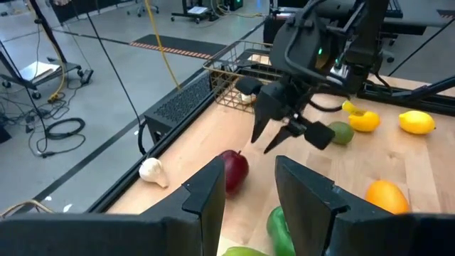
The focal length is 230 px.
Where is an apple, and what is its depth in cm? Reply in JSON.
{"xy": [236, 167], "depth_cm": 42.2}
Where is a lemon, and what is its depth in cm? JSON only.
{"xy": [417, 124], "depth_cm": 52.3}
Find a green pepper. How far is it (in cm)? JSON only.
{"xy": [277, 226], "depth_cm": 31.2}
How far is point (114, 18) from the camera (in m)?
4.564
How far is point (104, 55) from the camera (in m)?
3.161
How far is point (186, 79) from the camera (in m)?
2.562
